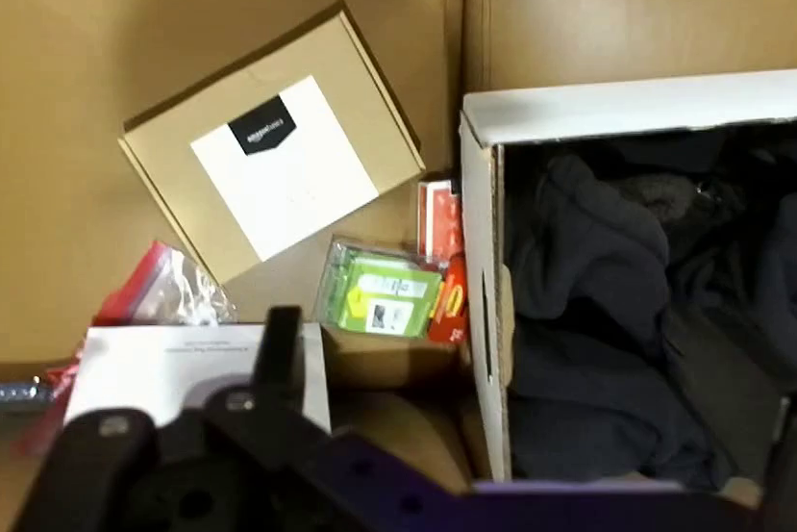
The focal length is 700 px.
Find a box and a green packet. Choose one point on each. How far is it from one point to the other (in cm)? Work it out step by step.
Box: at (280, 144), depth ≈ 64.7 cm
Green packet: at (383, 281), depth ≈ 69.9 cm
Offset in the image plane ≈ 15.9 cm
Depth offset = 69.9 − 64.7 = 5.2 cm
Straight-line distance = √(offset in the image plane² + depth offset²) = √(15.9² + 5.2²) = 16.7 cm
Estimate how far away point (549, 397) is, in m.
0.550
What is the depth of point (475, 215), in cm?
56.6
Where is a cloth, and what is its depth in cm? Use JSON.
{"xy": [792, 240], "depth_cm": 45.0}
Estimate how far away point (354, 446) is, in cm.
9.5
